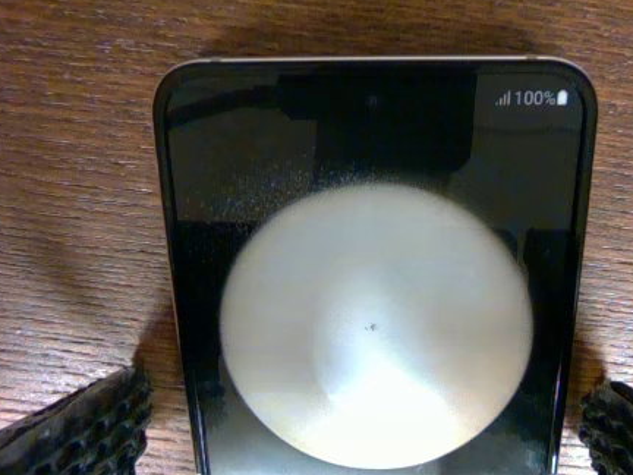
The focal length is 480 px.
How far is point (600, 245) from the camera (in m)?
0.089
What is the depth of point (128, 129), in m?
0.084
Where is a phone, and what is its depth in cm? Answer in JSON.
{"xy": [462, 126], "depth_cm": 7.6}
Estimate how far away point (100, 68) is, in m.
0.082
